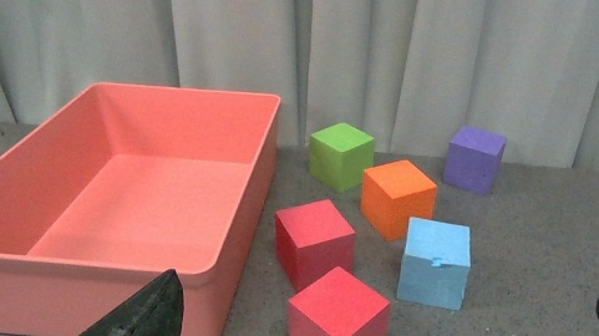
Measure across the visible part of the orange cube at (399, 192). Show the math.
Actual size ≈ 8.6 cm
Endpoints: (365, 216), (426, 175)
Size in the image = √((426 - 365)² + (216 - 175)²) = 73 px
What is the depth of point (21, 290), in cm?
38.1
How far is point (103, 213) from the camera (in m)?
0.569
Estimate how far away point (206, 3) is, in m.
0.636
